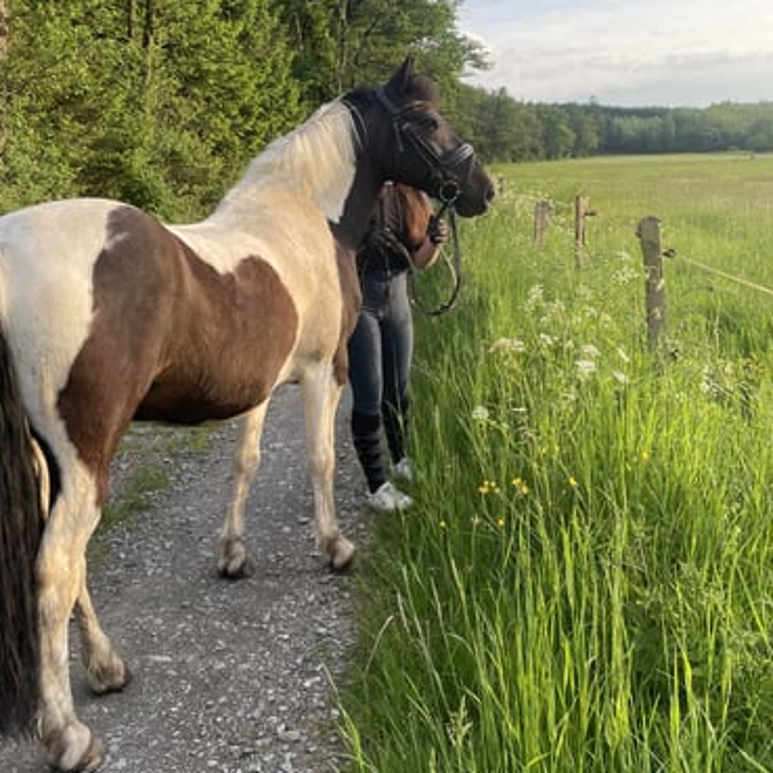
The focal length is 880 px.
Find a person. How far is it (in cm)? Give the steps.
Position in the image: (386, 338)
Opposite edges: (378, 510), (399, 187)
Apparent size = √((399 - 378)² + (510 - 187)²) = 324 px
True size ≈ 137.7 cm
Distance from the camera = focal length · true size / apparent size = 880 · 137.7 / 324 = 374.0 cm
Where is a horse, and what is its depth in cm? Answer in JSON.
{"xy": [149, 355], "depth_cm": 241.0}
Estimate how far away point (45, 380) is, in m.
2.262
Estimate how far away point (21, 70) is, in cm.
530.8
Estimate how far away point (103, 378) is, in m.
2.319
